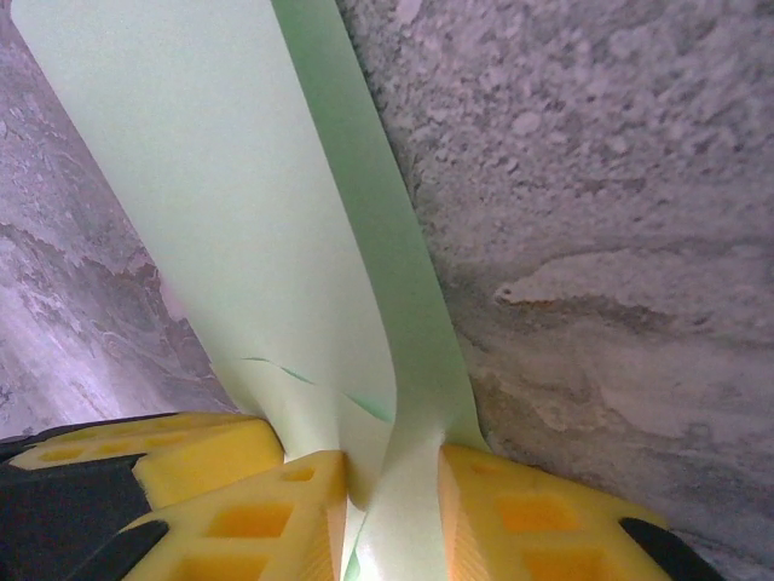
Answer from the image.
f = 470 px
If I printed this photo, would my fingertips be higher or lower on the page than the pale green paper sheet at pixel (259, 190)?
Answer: The fingertips are lower in the photo.
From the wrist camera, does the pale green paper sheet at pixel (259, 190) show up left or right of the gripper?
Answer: Left!
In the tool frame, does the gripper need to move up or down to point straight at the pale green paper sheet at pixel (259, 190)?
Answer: Move up.
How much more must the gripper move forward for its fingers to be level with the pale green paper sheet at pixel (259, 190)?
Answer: Roughly 22 millimetres ahead of the tips.
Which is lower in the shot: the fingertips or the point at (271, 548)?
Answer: In the shot, the point at (271, 548) appears lower than the fingertips.
